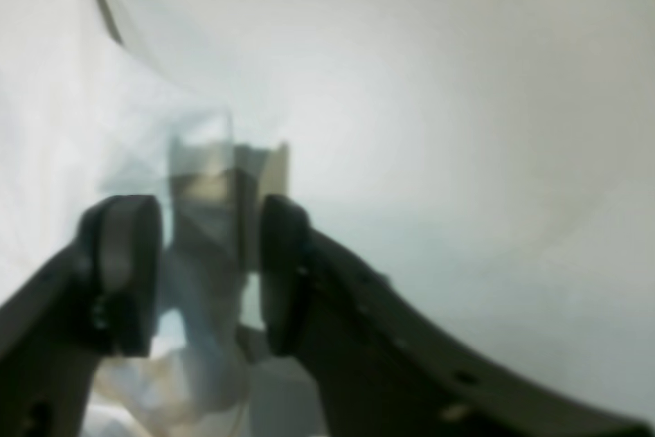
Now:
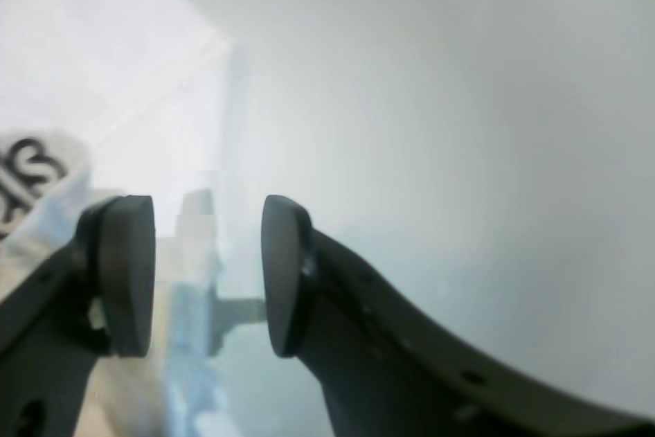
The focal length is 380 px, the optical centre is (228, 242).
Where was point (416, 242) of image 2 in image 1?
[317, 49]
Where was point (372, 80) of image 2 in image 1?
out of view
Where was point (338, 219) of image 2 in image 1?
[151, 40]
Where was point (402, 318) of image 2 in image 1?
on the gripper
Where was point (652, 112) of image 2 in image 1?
out of view
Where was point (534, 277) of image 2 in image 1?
out of view
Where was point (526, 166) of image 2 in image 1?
out of view
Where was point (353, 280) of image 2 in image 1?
on the gripper
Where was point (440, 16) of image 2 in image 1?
out of view
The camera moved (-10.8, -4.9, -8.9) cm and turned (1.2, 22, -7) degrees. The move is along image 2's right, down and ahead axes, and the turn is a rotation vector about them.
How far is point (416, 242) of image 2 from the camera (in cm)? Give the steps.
Match in image 1: (317, 49)
Lens distortion: small
Without the rotation = (317, 49) rotated by (-1.2, -22, 7) degrees = (191, 67)
Disparity in x = 191 − 416 = -225 px
Pixels from centre = 191 − 228 = -37 px
Depth = (focal length × move right − pixels from centre × move ahead) ÷ disparity = (380 × (-10.8) − (-37) × (-8.9)) ÷ (-225) = (-4104 − 329.3) ÷ (-225) = -4433.3 ÷ (-225) = 19.7 cm
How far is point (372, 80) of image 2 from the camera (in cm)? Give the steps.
Match in image 1: out of view, so can't triangulate
Depth by eye ≈ 17.3 cm
